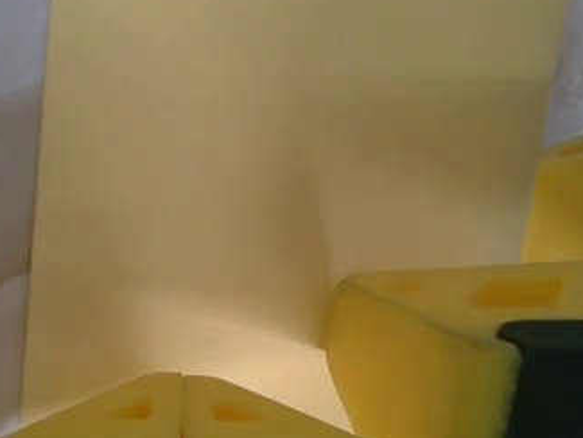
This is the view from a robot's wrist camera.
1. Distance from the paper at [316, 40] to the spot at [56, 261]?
55 millimeters
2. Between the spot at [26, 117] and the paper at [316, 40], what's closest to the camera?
the spot at [26, 117]
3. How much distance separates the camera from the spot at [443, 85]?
146 millimeters
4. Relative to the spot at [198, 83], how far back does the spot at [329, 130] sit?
24 millimeters
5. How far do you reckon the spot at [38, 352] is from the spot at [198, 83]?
43 millimeters
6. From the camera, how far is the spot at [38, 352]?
93 millimeters
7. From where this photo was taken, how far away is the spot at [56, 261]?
91 millimeters
